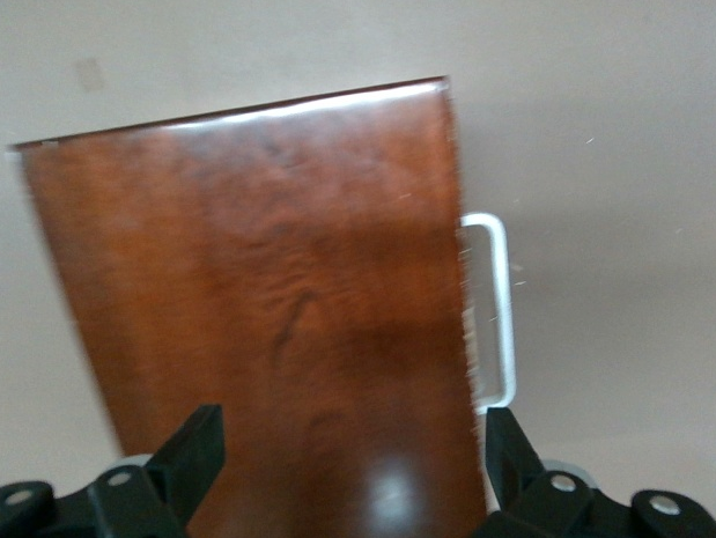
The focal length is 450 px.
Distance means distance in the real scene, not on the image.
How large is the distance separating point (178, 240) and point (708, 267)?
0.544 m

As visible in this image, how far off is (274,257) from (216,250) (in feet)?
0.118

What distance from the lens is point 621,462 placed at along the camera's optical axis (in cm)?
56.1

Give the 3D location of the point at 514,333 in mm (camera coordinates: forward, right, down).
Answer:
(516, 181, 75)

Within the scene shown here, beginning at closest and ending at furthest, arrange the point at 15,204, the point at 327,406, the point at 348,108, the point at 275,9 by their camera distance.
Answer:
the point at 348,108 → the point at 327,406 → the point at 275,9 → the point at 15,204

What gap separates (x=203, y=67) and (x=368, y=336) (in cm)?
32.9

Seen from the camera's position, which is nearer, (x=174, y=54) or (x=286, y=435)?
(x=286, y=435)

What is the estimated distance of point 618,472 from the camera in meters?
0.565

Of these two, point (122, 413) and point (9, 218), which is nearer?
point (122, 413)

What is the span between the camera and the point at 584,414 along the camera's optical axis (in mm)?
543

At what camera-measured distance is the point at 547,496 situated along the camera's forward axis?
99 mm

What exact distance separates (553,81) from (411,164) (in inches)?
10.63

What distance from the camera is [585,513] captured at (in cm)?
9.4

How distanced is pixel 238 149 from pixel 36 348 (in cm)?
44.7

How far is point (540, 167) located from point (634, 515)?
421 millimetres

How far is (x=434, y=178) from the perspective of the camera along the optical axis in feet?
0.870

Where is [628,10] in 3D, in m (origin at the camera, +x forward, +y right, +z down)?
(0.420, 0.258, -0.246)

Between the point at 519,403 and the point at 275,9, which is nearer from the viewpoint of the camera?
the point at 275,9

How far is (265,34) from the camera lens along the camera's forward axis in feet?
1.431

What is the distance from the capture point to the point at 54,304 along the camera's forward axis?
1.706ft

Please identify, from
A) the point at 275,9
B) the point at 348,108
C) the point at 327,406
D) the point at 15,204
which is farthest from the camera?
the point at 15,204

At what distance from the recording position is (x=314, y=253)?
10.98 inches

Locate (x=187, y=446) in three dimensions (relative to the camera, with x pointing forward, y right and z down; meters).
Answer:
(0.127, -0.048, 0.050)
